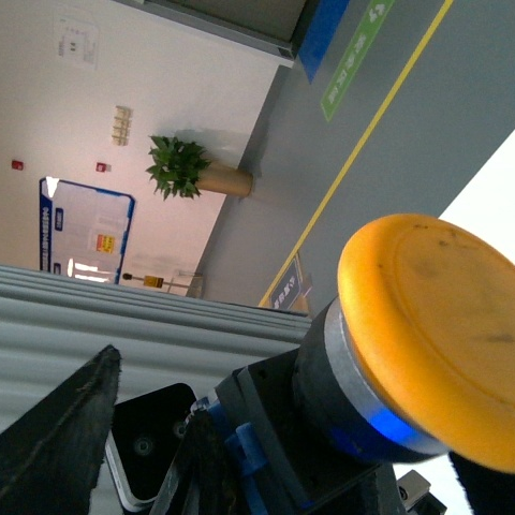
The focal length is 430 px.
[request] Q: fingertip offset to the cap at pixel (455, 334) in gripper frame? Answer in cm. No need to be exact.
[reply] right: 2 cm; up: 3 cm; back: 3 cm
